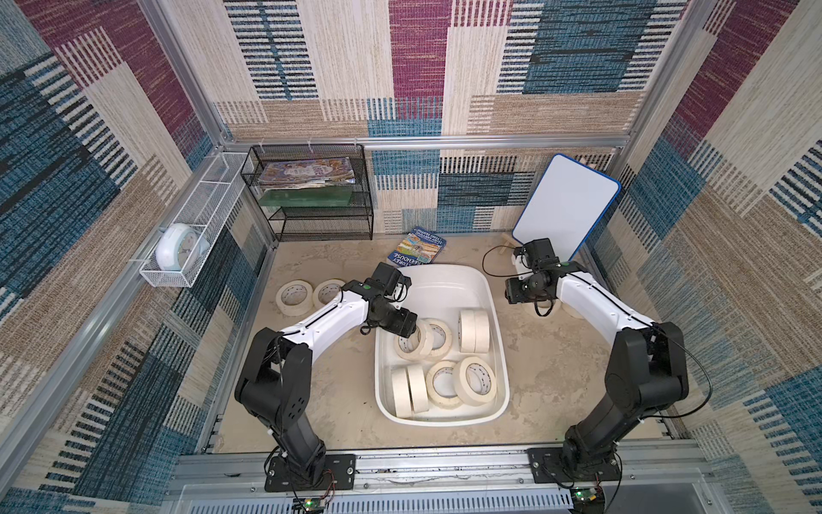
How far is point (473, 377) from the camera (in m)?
0.880
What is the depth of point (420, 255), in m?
1.150
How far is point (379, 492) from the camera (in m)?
0.724
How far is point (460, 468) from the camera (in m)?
0.765
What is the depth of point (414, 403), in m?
0.759
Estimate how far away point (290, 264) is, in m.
1.164
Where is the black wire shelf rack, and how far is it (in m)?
(336, 205), 0.955 m
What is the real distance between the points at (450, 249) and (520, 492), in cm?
75.0
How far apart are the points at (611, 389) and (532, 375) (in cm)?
39.5
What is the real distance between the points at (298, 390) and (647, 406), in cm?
51.2
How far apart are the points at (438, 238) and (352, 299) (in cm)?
63.2
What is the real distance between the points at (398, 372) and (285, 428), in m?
0.350
